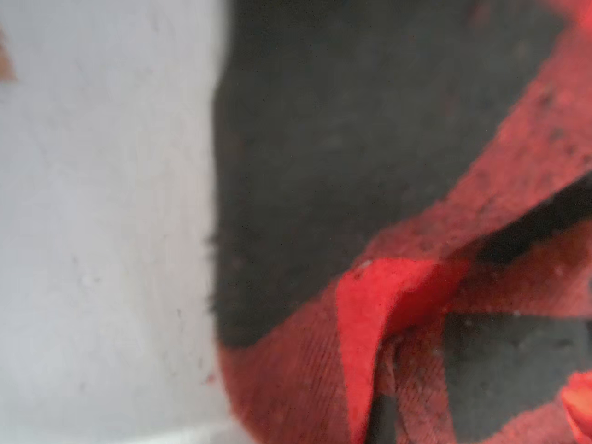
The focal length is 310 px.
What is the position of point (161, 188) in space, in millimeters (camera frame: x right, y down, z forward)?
(-26, -6, 63)

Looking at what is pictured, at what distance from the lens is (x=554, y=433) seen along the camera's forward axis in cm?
8.0

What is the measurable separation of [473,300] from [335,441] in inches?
1.90

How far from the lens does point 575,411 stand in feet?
0.27

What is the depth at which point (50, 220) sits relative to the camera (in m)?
0.06

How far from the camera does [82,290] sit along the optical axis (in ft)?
0.21

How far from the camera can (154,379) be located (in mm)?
75

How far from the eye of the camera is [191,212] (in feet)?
0.22

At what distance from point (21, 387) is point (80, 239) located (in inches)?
1.38

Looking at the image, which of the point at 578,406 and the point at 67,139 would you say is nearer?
the point at 67,139

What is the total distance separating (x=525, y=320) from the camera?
0.07 meters

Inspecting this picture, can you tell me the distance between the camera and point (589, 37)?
52 mm

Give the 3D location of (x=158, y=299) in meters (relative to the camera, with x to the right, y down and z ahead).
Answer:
(-0.029, 0.016, 0.069)

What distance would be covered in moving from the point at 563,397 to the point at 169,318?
11.0 centimetres

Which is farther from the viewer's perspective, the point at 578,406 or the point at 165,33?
the point at 578,406

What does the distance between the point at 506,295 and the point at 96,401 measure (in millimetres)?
100

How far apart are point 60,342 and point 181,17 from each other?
0.06 meters

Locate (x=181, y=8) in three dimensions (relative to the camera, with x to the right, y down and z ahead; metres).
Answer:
(-0.019, -0.033, 0.054)

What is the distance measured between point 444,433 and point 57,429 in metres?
0.09

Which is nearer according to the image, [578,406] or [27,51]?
[27,51]

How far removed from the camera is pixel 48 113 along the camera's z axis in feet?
0.19
